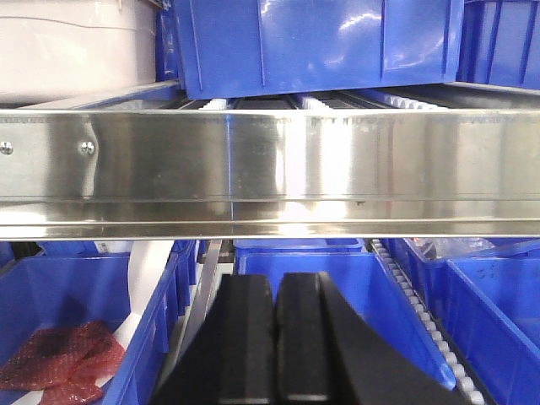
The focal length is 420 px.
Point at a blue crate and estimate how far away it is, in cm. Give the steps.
Pixel: (245, 46)
Opposite edges: (181, 49), (458, 49)
Size in pixels = 458 - 181 = 277 px
Actual size ~ 41.4 cm
Depth = focal length * actual size / size in pixels = 420 * 41.4 / 277 = 62.8 cm
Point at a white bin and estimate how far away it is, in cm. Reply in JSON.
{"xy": [66, 48], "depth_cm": 52.9}
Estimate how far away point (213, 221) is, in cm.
31.4
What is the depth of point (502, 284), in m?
0.911
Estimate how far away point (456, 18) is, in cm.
61.4
